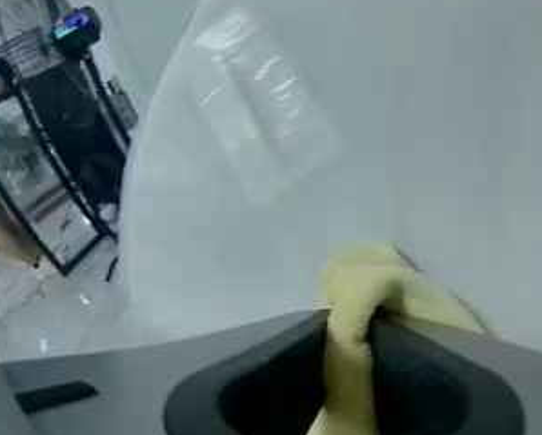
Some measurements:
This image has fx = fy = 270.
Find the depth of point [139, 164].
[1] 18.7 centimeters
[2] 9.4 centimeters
[1] 18.7 centimeters
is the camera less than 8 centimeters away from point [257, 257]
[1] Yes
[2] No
[2] No
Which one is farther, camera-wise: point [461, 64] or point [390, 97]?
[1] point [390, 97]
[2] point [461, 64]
[1] point [390, 97]
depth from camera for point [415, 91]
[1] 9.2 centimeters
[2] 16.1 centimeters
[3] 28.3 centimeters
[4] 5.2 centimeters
[1] 9.2 centimeters
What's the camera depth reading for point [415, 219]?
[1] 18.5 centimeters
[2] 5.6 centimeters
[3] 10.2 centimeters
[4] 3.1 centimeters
[3] 10.2 centimeters
